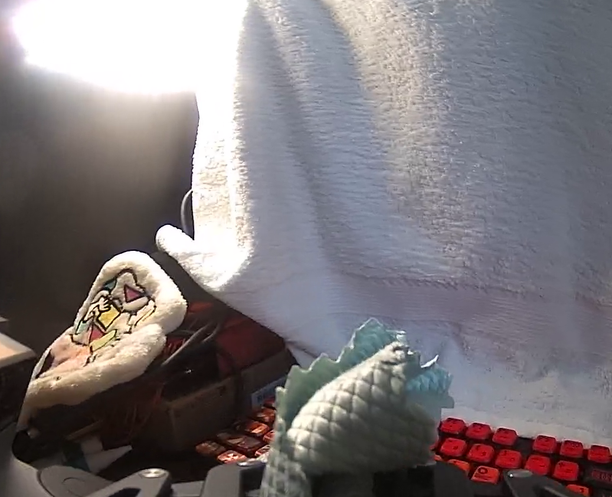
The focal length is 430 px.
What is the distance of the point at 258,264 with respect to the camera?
32.7cm

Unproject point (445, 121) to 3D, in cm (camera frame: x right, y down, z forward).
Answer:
(8.8, -8.5, 26.8)

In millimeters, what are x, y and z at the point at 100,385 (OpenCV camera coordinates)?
(-127, 77, 237)

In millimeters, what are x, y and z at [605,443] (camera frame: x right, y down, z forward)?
(201, 121, 221)

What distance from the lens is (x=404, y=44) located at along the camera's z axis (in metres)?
0.269

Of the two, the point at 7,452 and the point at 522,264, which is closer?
the point at 7,452

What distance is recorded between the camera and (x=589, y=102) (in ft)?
0.742

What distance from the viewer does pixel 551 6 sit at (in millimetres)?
219

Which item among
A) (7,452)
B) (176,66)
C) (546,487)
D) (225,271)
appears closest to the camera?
(546,487)

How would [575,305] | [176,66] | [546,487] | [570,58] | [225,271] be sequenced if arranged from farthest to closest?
[176,66], [225,271], [575,305], [570,58], [546,487]

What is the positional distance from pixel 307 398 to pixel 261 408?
271mm

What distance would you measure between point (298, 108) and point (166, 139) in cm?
20.7

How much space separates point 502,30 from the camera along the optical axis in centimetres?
23.5

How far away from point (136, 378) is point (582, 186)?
30.8 cm

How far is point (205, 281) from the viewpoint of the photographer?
335mm

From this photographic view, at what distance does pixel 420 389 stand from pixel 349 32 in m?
0.287

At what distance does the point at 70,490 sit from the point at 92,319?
20.4cm

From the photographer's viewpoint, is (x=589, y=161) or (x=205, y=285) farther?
(x=205, y=285)

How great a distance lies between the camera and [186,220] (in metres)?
0.448

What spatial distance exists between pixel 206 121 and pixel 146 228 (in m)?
0.142

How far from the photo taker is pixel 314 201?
1.104 ft

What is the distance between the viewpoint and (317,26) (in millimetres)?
306

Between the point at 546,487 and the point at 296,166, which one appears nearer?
the point at 546,487
